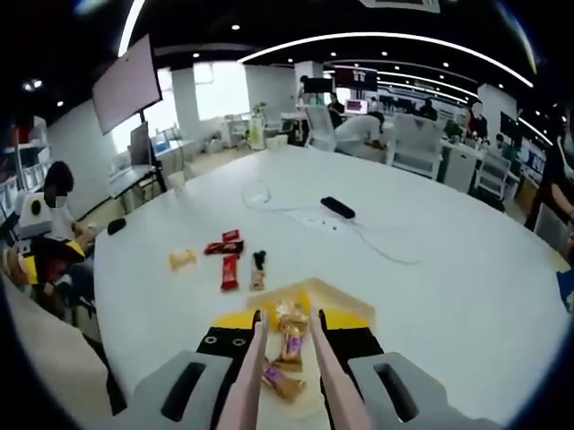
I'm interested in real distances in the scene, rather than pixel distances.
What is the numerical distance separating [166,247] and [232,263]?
22.6 cm

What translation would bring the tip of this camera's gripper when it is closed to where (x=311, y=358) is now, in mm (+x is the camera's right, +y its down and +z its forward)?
(19, 133, 84)

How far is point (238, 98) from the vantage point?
453.2cm

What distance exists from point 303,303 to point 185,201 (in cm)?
58.5

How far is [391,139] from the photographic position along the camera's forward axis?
1456 millimetres

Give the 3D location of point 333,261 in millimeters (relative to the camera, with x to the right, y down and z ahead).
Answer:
(87, 79, 371)

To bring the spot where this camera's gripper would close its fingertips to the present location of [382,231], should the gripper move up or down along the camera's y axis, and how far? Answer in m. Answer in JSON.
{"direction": "up", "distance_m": 0.032}

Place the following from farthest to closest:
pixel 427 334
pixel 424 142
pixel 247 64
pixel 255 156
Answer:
1. pixel 247 64
2. pixel 424 142
3. pixel 255 156
4. pixel 427 334

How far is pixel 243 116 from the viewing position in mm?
4226

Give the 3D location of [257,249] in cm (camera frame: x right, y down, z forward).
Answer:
(-7.0, 6.0, 41.1)

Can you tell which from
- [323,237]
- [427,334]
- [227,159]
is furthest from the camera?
[227,159]

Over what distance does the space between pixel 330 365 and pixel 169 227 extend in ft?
1.95

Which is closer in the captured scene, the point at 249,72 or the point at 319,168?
the point at 319,168

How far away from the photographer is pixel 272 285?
0.33 m

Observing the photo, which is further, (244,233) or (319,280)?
(244,233)

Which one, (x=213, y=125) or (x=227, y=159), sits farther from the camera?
(x=213, y=125)

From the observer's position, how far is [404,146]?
4.580ft

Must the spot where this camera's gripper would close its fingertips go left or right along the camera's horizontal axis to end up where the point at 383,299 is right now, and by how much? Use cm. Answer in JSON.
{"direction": "right", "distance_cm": 15.2}

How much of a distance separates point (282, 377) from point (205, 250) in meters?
0.32

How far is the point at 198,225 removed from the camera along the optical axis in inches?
19.71

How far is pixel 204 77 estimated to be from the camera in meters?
3.59

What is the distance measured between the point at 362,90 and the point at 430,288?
9.059ft

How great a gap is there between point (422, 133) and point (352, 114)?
4.516 feet

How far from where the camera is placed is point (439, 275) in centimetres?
29.8

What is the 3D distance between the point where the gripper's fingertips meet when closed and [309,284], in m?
0.18

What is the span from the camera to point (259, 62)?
170.27 inches

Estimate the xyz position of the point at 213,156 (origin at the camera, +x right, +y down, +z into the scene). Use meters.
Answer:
(-1.873, -1.606, 4.184)
